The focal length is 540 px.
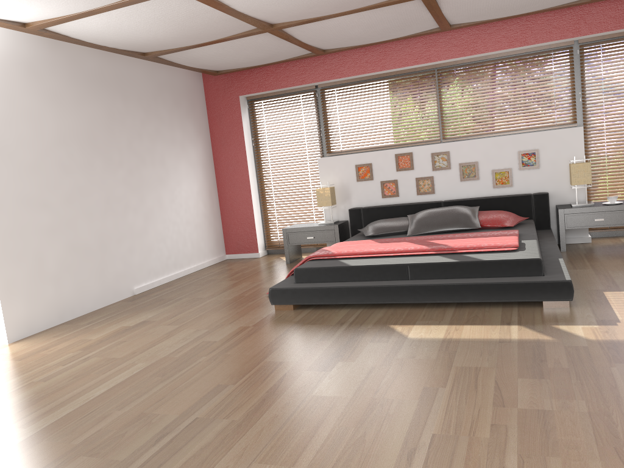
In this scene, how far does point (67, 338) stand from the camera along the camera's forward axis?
4174 mm

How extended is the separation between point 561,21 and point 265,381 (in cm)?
484

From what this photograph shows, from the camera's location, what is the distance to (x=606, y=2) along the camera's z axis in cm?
535

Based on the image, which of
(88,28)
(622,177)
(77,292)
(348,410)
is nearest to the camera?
(348,410)

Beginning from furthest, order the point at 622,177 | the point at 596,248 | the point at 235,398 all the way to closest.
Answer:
the point at 622,177 > the point at 596,248 > the point at 235,398

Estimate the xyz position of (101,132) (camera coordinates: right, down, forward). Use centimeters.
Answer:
(-206, -99, 528)

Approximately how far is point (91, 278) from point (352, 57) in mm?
3764

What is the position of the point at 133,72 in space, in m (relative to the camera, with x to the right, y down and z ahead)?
(-1.91, -1.73, 5.78)

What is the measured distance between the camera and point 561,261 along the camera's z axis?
4.07m

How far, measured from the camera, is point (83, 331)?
4.34m

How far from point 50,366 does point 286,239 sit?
3273 millimetres

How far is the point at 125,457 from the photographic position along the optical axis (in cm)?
222

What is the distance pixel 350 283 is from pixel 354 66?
3.22m

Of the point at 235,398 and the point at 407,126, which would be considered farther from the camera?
the point at 407,126

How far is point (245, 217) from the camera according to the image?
714 centimetres

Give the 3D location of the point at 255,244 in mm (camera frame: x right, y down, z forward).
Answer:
(-754, 133, 7147)

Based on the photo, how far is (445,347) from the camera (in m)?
3.06

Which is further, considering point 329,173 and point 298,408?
point 329,173

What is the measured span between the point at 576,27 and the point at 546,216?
1.93 metres

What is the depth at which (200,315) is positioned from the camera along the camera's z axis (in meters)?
4.41

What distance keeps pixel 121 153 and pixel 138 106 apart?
622mm

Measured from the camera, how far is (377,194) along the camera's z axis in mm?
6358

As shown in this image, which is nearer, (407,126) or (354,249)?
(354,249)
